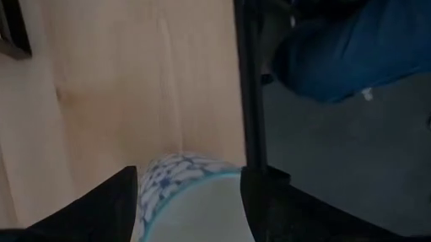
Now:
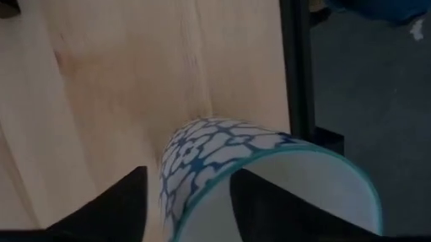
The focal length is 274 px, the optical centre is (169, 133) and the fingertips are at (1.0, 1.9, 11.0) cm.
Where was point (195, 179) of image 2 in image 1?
[162, 195]
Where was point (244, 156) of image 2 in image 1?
[198, 176]
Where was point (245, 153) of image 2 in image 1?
[199, 175]
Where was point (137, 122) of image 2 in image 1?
[118, 149]
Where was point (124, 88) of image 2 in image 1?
[110, 121]
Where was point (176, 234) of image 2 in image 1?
[145, 236]
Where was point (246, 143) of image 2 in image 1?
[201, 168]
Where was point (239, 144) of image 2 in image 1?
[196, 169]
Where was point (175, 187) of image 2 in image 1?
[147, 200]
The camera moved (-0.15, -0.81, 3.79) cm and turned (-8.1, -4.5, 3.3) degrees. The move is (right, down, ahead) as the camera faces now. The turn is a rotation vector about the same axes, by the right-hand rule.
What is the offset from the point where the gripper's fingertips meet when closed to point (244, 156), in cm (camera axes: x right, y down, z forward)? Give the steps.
Match in image 1: (198, 176)
Lens distortion: small
Without the rotation = (198, 176) rotated by (8.1, 4.5, -3.3) degrees = (221, 135)
Shift in x = 221 - 244 = -23 px
Pixels from centre = 221 - 169 = 52 px
Depth = (focal length * move right - pixels from centre * move ahead) / shift = (274 * (-0.15) - 52 * 3.79) / (-23) = (-41.1 - 197.08) / (-23) = -238.18 / (-23) = 10.4 cm
Right of the camera = (x - centre x) * depth / focal length = (244 - 169) * 10.4 / 274 = 2.8 cm
Down from the camera = (y - centre y) * depth / focal length = (156 - 133) * 10.4 / 274 = 0.9 cm
From the fingertips = (right, down, depth) - fingertips = (2.8, 0.9, 10.4) - (1.0, 1.9, 11.0) = (1.8, -1.0, -0.6) cm
Between the fingers? maybe
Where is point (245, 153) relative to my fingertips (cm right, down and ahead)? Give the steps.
Match in image 1: (199, 175)
Lens distortion: small
Without the rotation = (199, 175) rotated by (8.1, 4.5, -3.3) degrees = (222, 134)
Shift in x = 222 - 245 = -23 px
Pixels from centre = 222 - 169 = 53 px
Depth = (focal length * move right - pixels from centre * move ahead) / shift = (274 * (-0.15) - 53 * 3.79) / (-23) = (-41.1 - 200.87) / (-23) = -241.97 / (-23) = 10.5 cm
Right of the camera = (x - centre x) * depth / focal length = (245 - 169) * 10.5 / 274 = 2.9 cm
Down from the camera = (y - centre y) * depth / focal length = (153 - 133) * 10.5 / 274 = 0.8 cm
From the fingertips = (right, down, depth) - fingertips = (2.9, 0.8, 10.5) - (1.0, 1.9, 11.0) = (1.9, -1.1, -0.5) cm
Between the fingers? maybe
